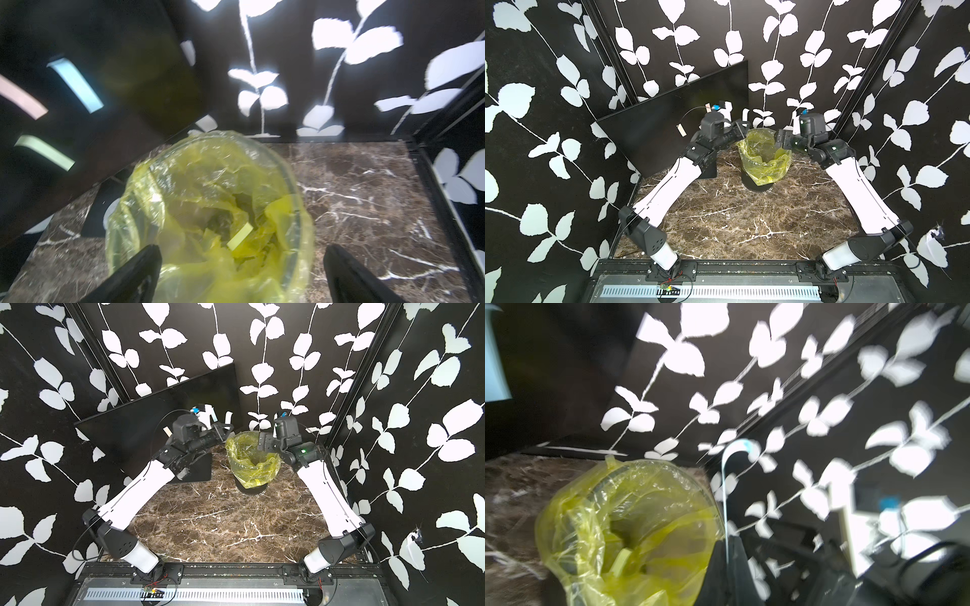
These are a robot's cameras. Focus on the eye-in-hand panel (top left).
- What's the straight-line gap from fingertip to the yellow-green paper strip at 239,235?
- 0.324 meters
